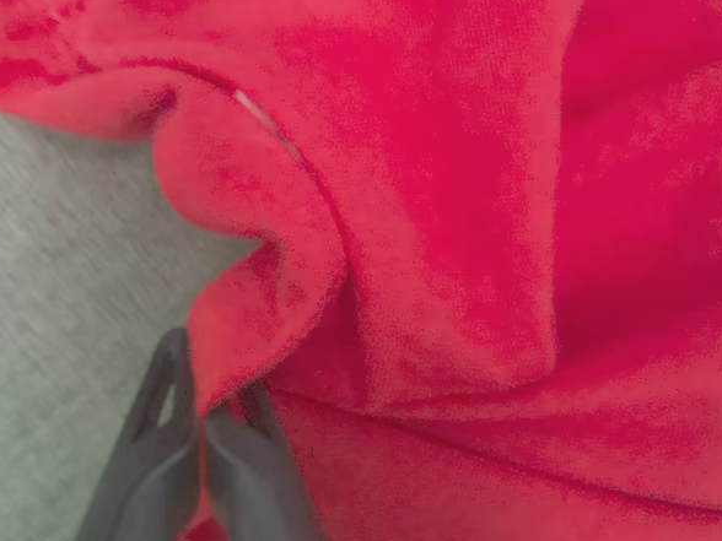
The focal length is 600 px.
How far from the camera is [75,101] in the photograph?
0.324ft

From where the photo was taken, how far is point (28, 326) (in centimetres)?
9.9

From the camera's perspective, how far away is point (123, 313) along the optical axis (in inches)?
4.11

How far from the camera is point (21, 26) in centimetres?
10.0

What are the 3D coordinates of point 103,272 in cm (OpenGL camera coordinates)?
(-4.7, 0.0, -10.4)

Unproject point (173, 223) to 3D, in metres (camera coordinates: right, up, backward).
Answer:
(-0.035, 0.009, -0.109)

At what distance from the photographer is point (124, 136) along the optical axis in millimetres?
106

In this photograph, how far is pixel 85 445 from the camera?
0.100 metres

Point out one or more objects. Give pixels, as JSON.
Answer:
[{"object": "thin shirt", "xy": [494, 247]}]

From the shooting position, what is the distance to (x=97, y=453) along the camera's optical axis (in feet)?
0.330

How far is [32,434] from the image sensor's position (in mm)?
97
